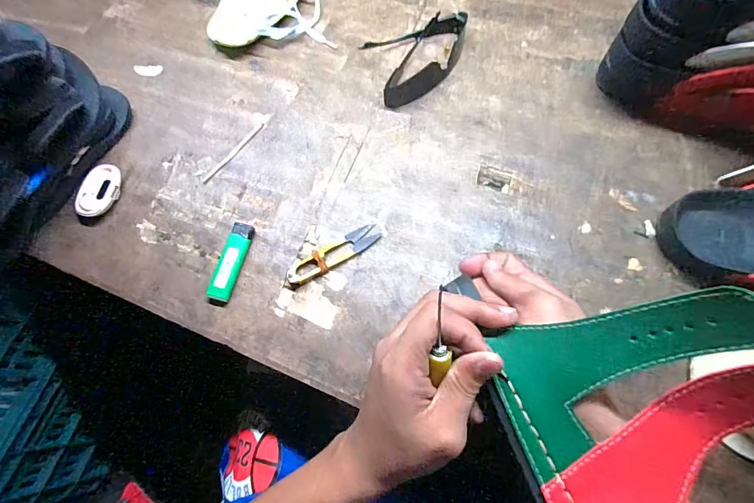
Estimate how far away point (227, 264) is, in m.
0.39
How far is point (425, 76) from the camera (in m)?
0.45
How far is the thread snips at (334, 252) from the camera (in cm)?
38.5
